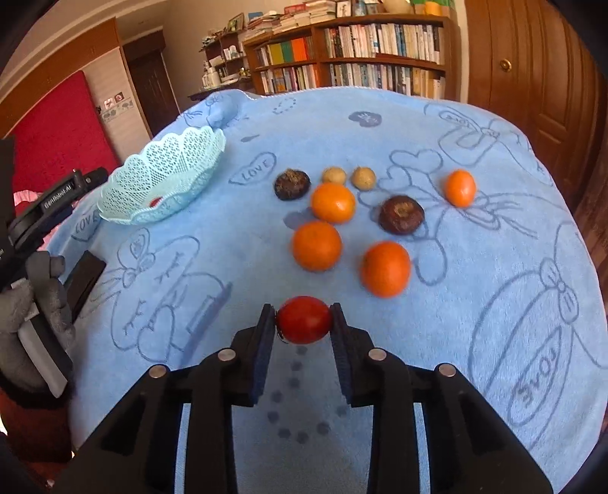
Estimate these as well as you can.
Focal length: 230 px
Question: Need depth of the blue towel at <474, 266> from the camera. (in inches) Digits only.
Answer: 6.2

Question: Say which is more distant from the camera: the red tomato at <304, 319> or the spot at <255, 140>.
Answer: spot at <255, 140>

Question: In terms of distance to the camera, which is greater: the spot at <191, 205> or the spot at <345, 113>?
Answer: spot at <345, 113>

